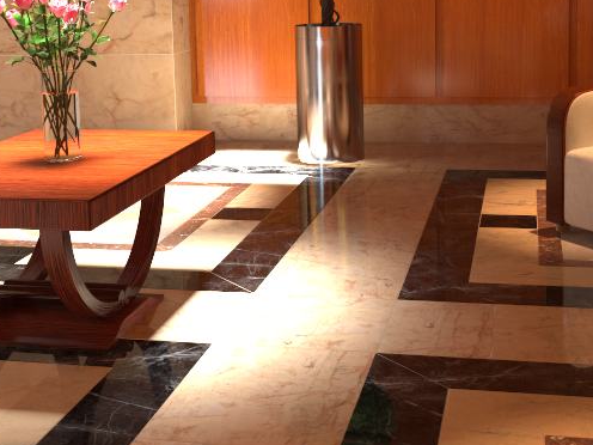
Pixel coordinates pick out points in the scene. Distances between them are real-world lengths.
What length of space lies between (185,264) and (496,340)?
4.45ft

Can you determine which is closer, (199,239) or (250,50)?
(199,239)

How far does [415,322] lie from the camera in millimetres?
3430

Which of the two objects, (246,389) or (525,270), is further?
(525,270)

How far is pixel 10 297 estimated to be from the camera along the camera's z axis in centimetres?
348

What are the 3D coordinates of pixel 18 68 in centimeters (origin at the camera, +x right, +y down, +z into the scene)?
(-180, -99, 678)

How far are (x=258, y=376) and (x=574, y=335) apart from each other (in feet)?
3.23

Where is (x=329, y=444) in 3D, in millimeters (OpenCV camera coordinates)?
(78, 524, 2609)

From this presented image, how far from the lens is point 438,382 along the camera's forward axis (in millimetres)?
2958

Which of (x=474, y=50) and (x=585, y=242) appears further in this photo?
(x=474, y=50)

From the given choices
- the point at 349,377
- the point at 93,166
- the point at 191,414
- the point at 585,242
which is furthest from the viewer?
the point at 585,242

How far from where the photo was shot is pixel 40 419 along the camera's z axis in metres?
2.78

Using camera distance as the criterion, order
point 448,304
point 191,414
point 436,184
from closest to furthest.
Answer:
point 191,414
point 448,304
point 436,184

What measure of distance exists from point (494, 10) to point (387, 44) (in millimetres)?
688

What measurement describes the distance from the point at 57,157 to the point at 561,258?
1941mm

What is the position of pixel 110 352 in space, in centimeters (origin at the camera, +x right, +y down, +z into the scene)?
(-56, 38, 324)

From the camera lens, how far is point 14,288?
138 inches

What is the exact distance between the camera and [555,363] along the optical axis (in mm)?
3072

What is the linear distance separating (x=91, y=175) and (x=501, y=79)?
3894 mm

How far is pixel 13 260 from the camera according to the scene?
13.9ft

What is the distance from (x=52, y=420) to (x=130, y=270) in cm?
93

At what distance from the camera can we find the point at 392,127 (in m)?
6.72

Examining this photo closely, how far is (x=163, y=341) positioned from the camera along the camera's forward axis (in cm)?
331
